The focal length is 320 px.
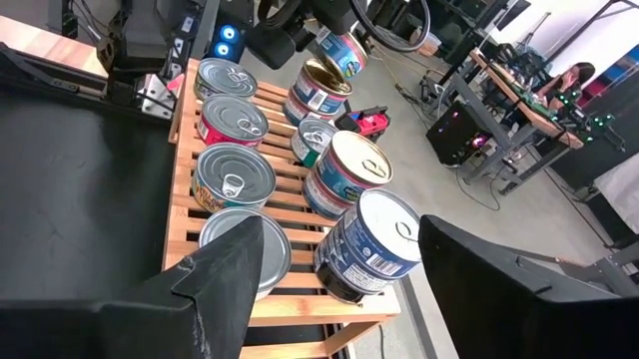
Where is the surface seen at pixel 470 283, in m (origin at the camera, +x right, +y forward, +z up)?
(0.037, 0.077, -0.026)

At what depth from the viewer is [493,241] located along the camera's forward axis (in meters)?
2.658

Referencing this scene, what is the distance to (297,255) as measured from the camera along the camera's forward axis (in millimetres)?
353

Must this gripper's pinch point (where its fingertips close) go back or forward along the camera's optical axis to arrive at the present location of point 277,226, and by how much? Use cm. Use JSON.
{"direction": "forward", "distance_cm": 21.4}

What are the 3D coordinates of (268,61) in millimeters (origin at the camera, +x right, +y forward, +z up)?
(-57, 367, 131)

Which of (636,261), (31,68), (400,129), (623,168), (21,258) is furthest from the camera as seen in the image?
(623,168)

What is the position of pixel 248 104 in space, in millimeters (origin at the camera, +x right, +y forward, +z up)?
(-95, 441, 99)

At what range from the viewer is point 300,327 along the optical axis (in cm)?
48.3

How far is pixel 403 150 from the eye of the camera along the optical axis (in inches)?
118.12

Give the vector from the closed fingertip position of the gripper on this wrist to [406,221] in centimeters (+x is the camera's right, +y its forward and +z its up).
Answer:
(7.8, 21.6, -2.6)

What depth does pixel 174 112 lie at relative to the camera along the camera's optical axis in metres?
0.619

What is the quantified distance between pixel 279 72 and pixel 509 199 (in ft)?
8.854

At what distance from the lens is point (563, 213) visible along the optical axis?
393.5 centimetres

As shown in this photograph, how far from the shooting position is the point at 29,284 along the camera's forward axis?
1.182ft

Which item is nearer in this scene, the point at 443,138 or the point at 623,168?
the point at 443,138

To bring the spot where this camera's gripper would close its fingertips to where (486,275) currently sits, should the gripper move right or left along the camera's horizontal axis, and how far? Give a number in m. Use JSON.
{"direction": "right", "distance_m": 0.027}

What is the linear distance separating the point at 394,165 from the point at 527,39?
2676mm

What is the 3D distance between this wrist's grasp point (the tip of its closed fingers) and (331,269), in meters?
0.231

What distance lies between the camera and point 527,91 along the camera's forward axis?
3.133 metres

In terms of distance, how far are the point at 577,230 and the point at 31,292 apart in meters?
4.850

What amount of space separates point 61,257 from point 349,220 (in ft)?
1.176

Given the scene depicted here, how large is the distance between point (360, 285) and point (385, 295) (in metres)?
0.078

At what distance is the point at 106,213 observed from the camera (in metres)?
0.455

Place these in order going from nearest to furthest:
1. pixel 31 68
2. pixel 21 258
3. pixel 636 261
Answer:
1. pixel 21 258
2. pixel 31 68
3. pixel 636 261

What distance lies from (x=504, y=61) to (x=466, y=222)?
2.026 m

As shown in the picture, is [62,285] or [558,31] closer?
[62,285]

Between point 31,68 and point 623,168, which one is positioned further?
point 623,168
